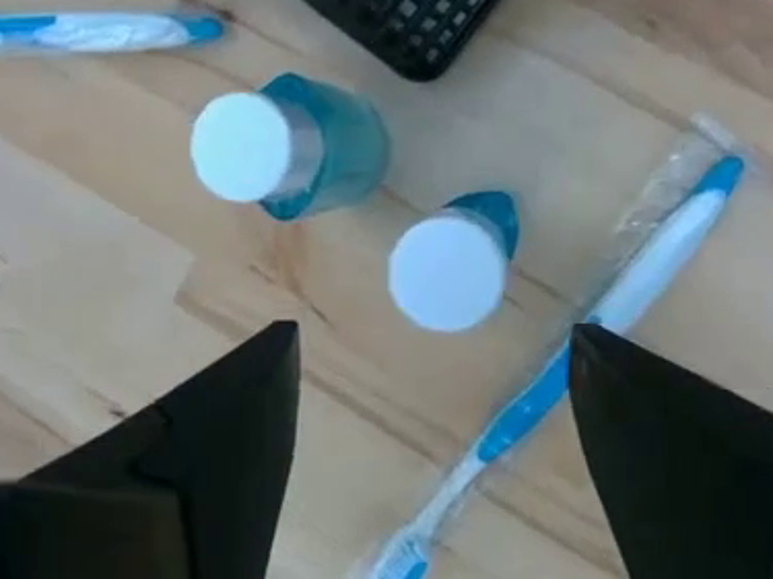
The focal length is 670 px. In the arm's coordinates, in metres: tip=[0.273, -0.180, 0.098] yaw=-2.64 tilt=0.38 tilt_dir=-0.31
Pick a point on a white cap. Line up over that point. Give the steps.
White cap: pixel (446, 260)
Going straight down, the gripper lands at: (453, 323)
Offset right in the picture: about -0.002 m
Offset up in the picture: about 0.011 m
Picture right, in the arm's axes = (cos(yaw), sin(yaw)) = (cos(-2.64), sin(-2.64)) = (-0.877, -0.481)
Picture up, in the arm's axes = (-sin(yaw), cos(yaw)) = (0.481, -0.877)
Move = offset right * picture right + offset up * picture up = -0.002 * (-0.877, -0.481) + 0.011 * (0.481, -0.877) = (0.007, -0.009) m
Goal = tip + move = (0.273, -0.180) + (0.007, -0.009) = (0.280, -0.189) m
Distance to move = sqrt(0.007^2 + (-0.009)^2) = 0.011 m
Lined up before moving (within 0.02 m)? 0.011 < 0.02, so yes
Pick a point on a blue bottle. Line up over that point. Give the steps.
Blue bottle: pixel (291, 141)
Going straight down, the gripper lands at: (453, 323)
Offset right in the picture: about -0.033 m
Offset up in the picture: about 0.034 m
Picture right, in the arm's axes = (cos(yaw), sin(yaw)) = (cos(-2.64), sin(-2.64)) = (-0.877, -0.481)
Picture up, in the arm's axes = (-sin(yaw), cos(yaw)) = (0.481, -0.877)
Move = offset right * picture right + offset up * picture up = -0.033 * (-0.877, -0.481) + 0.034 * (0.481, -0.877) = (0.045, -0.014) m
Goal = tip + move = (0.273, -0.180) + (0.045, -0.014) = (0.318, -0.194) m
Distance to move = sqrt(0.045^2 + (-0.014)^2) = 0.047 m
Lined up before moving (within 0.02 m)? 0.047 >= 0.02, so no
